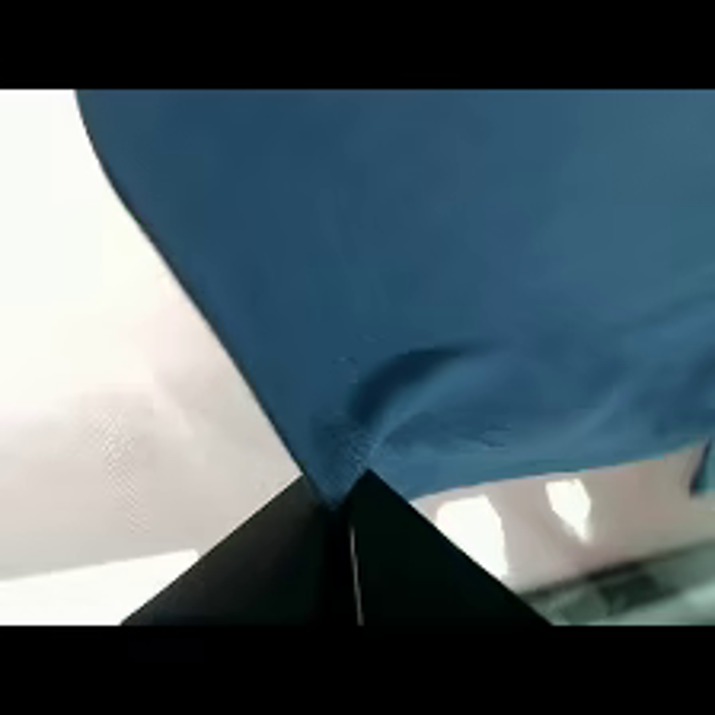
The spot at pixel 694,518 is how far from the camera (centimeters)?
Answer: 48.3 cm
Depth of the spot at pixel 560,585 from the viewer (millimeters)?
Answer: 435 mm
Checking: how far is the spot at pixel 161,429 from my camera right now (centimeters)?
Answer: 25.4 cm
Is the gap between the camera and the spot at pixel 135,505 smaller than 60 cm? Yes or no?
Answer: yes
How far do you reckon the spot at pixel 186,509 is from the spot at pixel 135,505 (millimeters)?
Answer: 19 mm
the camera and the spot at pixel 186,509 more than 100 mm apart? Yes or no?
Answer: yes
